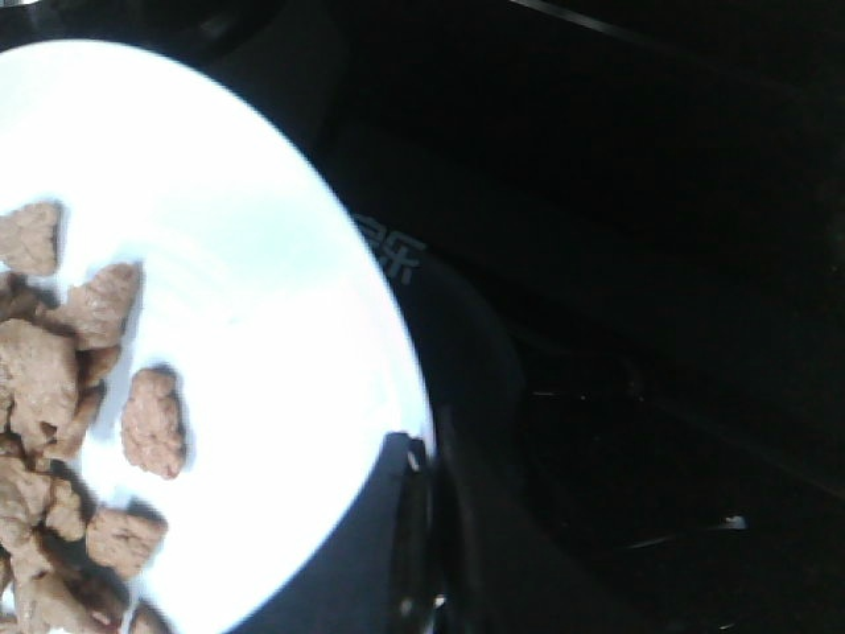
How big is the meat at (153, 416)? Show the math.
True size ≈ 2.3 cm
Opposite edges: (153, 370), (153, 472)
Size in the image = 472 - 370 = 102 px
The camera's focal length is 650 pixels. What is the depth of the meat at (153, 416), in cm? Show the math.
Depth = focal length × true size / size in the image = 650 × 2.3 / 102 = 14.7 cm
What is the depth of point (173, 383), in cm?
14.8
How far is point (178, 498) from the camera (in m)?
0.15
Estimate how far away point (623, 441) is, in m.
0.19
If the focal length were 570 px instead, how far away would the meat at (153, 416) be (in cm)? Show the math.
Depth = focal length × true size / size in the image = 570 × 2.3 / 102 = 12.9 cm
